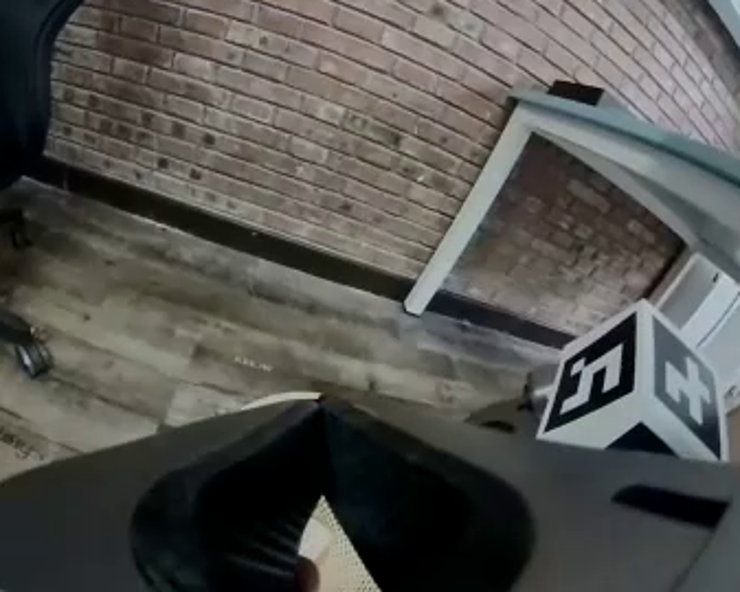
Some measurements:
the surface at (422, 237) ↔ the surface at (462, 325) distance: 15.8 inches
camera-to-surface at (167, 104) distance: 26.9 inches
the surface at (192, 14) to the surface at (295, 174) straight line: 20.0 inches
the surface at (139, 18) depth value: 20.8 inches
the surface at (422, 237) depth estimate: 40.9 inches
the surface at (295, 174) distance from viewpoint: 33.9 inches
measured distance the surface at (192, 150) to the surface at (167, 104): 5.7 inches
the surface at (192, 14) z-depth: 21.8 inches
